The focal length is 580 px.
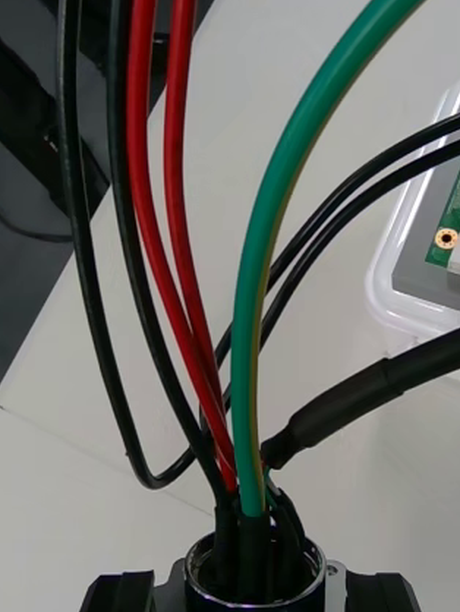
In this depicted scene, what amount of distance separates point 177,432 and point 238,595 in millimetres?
293

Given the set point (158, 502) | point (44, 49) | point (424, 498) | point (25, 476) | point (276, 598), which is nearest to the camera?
point (276, 598)

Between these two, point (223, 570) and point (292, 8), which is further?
point (292, 8)

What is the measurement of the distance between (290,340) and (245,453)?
0.293 meters

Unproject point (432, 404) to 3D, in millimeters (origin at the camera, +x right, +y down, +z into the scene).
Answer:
(124, 61, 342)

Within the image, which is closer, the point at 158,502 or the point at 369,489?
the point at 369,489

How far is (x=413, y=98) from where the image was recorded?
431 mm

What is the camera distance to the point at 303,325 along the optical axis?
0.386 meters

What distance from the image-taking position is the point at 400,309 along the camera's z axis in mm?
260

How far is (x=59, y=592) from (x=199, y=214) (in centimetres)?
28.0

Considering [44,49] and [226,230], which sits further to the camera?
[44,49]

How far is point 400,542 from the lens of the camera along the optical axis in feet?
1.044

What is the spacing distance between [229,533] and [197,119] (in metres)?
0.428

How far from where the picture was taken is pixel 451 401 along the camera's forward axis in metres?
0.339

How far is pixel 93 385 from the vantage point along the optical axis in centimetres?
41.7

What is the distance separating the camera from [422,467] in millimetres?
330

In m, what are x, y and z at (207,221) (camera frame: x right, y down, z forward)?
(-0.017, -0.063, 0.441)

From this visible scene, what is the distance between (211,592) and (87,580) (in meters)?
0.305

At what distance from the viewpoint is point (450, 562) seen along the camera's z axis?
0.307 meters

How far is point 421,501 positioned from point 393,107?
0.286m

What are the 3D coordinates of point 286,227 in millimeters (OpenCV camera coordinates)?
(41, -57, 420)

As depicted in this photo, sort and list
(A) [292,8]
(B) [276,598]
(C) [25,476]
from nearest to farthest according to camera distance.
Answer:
(B) [276,598] → (C) [25,476] → (A) [292,8]

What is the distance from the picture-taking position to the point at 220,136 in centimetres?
46.7
